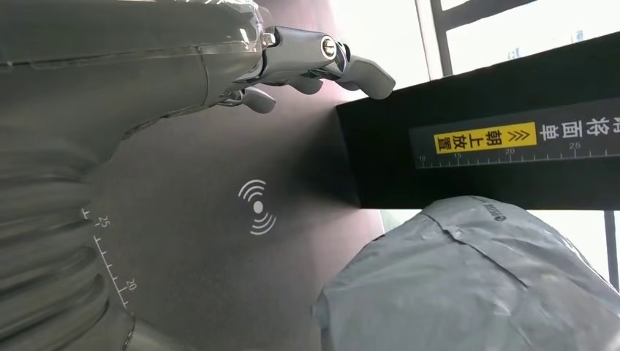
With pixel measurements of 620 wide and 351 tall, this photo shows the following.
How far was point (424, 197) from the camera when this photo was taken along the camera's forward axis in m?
0.333

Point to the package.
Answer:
(468, 281)
